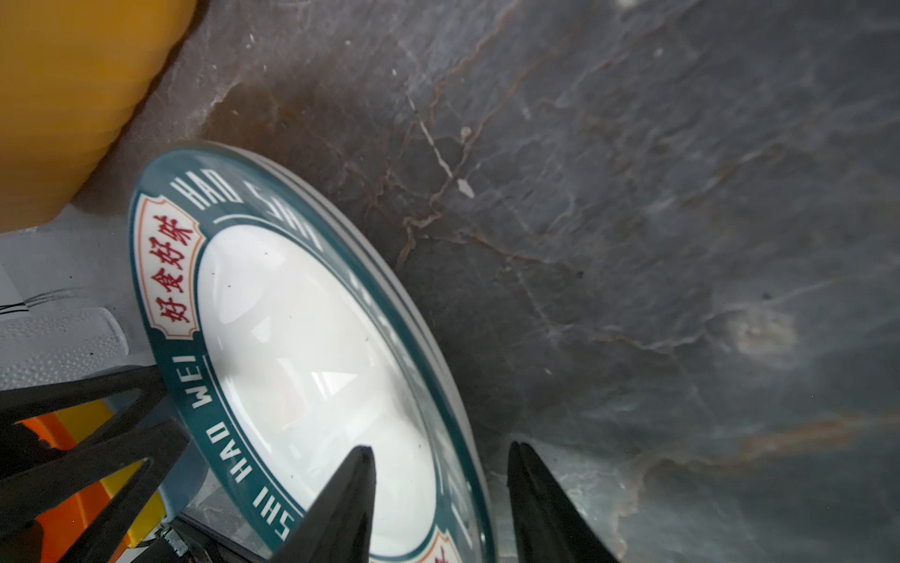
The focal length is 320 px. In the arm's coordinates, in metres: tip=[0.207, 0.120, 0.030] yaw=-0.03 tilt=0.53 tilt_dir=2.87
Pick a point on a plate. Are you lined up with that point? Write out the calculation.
Plate: pixel (301, 362)
Where the gripper would land: (468, 409)
Offset right in the image ≈ -0.071 m
Offset up in the image ≈ 0.004 m
Image right, in the arm's axes = (cos(yaw), sin(yaw)) = (cos(-0.03), sin(-0.03)) = (1.000, -0.030)
Image up, in the arm's axes = (-sin(yaw), cos(yaw)) = (0.030, 1.000)
Move = offset right × image right + offset up × image up = -0.071 × (1.000, -0.030) + 0.004 × (0.030, 1.000) = (-0.071, 0.006) m
Target = tip + move = (0.207, 0.120) + (-0.071, 0.006) = (0.136, 0.126) m
Distance to move = √((-0.071)² + 0.006²) = 0.071 m
Lined up (within 0.02 m)? 0.071 ≥ 0.02, so no
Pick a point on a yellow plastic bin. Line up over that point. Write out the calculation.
Yellow plastic bin: pixel (86, 51)
Where the gripper would land: (468, 409)
Offset right in the image ≈ -0.117 m
Offset up in the image ≈ 0.109 m
Image right, in the arm's axes = (cos(yaw), sin(yaw)) = (cos(-0.03), sin(-0.03)) = (1.000, -0.030)
Image up, in the arm's axes = (-sin(yaw), cos(yaw)) = (0.030, 1.000)
Move = offset right × image right + offset up × image up = -0.117 × (1.000, -0.030) + 0.109 × (0.030, 1.000) = (-0.114, 0.113) m
Target = tip + move = (0.207, 0.120) + (-0.114, 0.113) = (0.093, 0.233) m
Distance to move = √((-0.114)² + 0.113²) = 0.161 m
Lined up already (within 0.02 m)? 0.161 ≥ 0.02, so no
